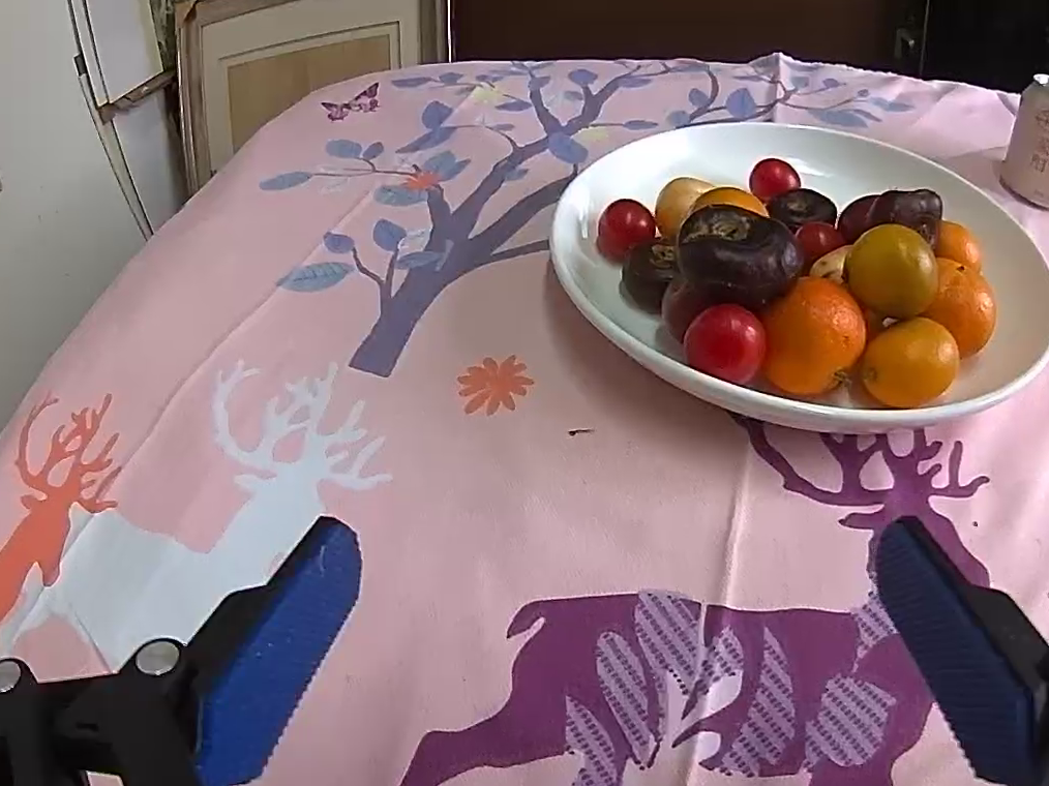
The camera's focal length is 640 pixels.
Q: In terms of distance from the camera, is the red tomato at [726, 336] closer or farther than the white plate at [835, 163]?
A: closer
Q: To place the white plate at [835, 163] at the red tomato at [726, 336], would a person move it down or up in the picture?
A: down
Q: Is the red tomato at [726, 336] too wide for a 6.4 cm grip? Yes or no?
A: no
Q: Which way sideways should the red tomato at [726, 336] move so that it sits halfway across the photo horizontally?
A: left
